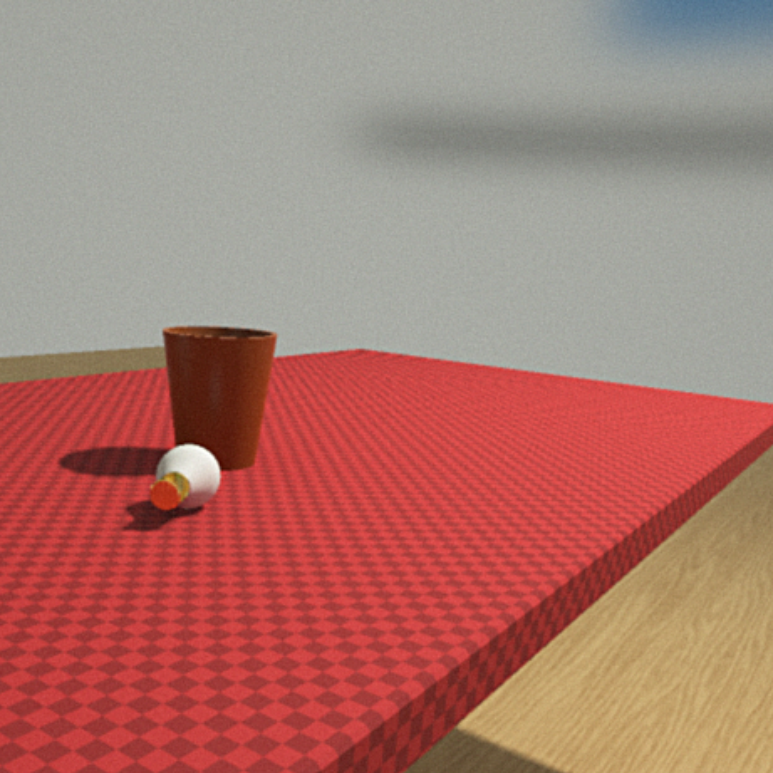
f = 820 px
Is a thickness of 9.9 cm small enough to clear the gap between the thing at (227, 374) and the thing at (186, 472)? no
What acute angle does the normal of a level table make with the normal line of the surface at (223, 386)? about 83°
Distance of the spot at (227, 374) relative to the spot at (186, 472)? about 10.2 cm
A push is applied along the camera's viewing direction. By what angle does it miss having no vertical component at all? about 9°
